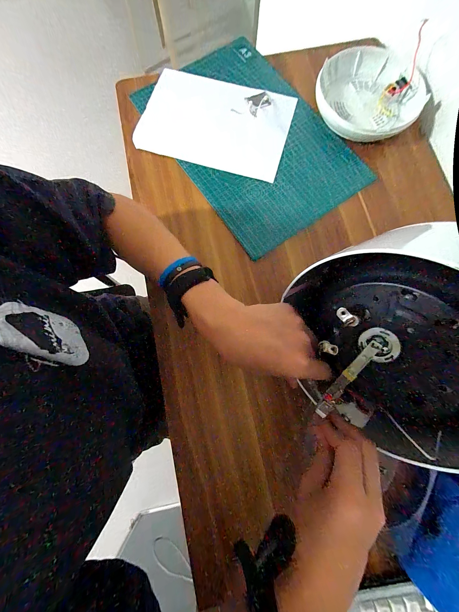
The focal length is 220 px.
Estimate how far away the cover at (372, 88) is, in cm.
43.9
